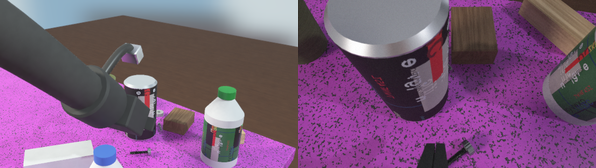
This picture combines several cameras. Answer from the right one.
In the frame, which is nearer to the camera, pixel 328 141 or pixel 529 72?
pixel 328 141

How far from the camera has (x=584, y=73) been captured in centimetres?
14.6

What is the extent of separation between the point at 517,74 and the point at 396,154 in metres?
0.15

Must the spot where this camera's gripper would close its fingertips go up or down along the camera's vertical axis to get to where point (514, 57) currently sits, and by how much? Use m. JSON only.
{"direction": "up", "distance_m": 0.072}

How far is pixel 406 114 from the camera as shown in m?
0.17

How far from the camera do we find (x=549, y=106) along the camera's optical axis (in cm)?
20.1

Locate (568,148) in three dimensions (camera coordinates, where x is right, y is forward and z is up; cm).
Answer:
(11.6, 18.3, -6.2)

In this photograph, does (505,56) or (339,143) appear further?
(505,56)

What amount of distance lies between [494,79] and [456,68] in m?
0.04

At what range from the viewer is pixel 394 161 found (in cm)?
17.9

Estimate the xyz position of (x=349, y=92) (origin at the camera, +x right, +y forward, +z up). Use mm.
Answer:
(-106, 209, -9)

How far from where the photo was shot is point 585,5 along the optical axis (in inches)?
58.36

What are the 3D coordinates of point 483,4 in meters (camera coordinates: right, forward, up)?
(0.051, 0.267, 0.110)

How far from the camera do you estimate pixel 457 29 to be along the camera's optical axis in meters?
0.21

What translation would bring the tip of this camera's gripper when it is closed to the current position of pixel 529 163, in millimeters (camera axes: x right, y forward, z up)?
(85, 50, -32)

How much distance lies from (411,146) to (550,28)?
0.21 meters

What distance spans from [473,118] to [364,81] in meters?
0.13

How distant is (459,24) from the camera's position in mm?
214

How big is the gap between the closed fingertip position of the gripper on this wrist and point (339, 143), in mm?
114

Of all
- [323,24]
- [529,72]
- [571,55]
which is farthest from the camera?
[323,24]

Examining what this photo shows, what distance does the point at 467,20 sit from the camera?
21.7 cm

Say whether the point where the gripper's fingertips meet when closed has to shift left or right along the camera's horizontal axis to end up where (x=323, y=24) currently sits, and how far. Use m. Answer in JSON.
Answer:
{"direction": "left", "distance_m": 0.155}

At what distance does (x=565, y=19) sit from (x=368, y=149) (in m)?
0.25

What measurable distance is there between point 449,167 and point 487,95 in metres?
0.08

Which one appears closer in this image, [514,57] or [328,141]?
[328,141]

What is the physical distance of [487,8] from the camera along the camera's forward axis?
8.85 inches

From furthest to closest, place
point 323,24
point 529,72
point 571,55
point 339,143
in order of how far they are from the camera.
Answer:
point 323,24 > point 529,72 > point 339,143 > point 571,55
